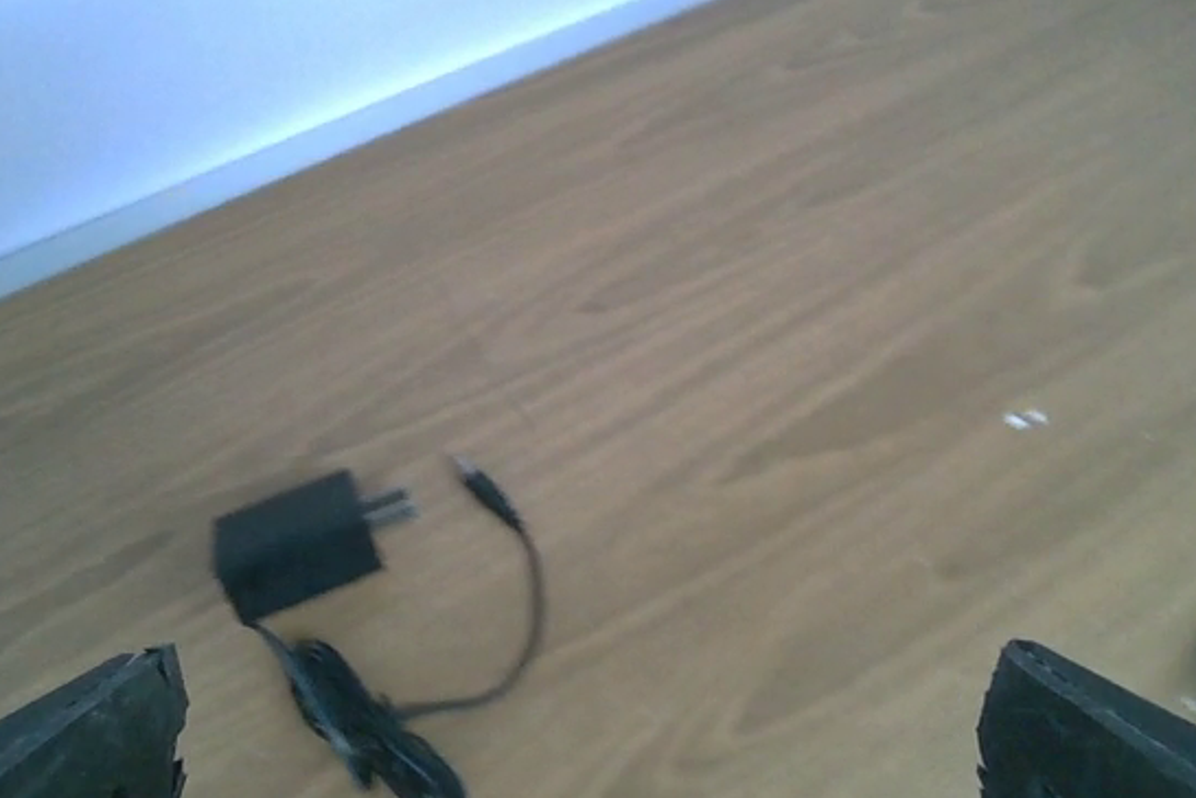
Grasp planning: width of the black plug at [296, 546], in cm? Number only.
3.7
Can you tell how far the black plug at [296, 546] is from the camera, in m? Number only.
0.269
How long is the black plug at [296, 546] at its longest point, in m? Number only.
0.074
